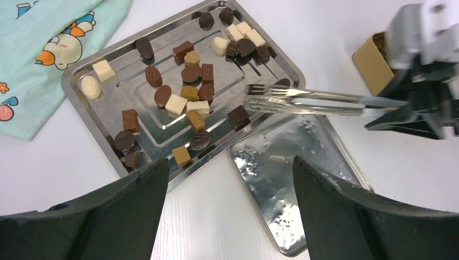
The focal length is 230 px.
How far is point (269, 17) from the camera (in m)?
0.473
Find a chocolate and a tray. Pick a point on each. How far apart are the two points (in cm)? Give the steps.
Chocolate: at (153, 77), depth ≈ 38.1 cm
Tray: at (166, 131), depth ≈ 36.8 cm
Difference in the image plane ≈ 9.2 cm
Depth difference = 38.1 - 36.8 = 1.3 cm
Total distance = √(difference in the image plane² + depth difference²) = √(9.2² + 1.3²) = 9.3 cm
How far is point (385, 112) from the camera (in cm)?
28.1
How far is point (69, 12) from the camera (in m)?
0.368
